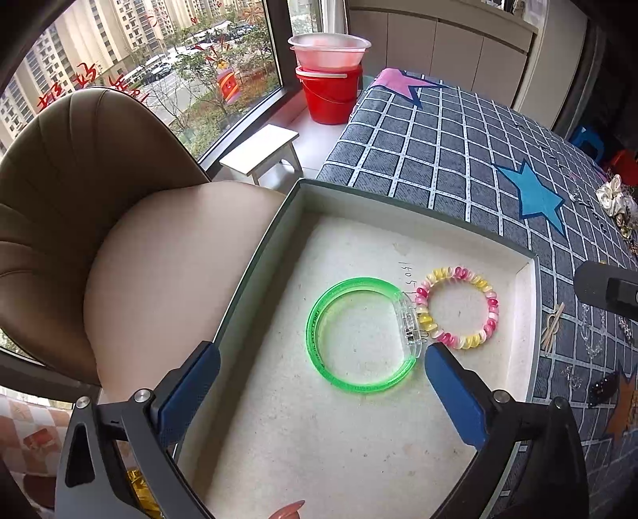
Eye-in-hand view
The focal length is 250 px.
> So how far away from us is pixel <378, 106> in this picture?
About 28.5 centimetres.
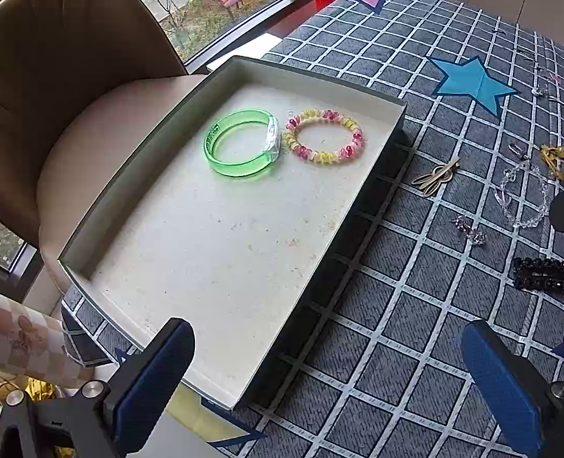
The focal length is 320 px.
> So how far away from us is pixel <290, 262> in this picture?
About 24.4 centimetres.
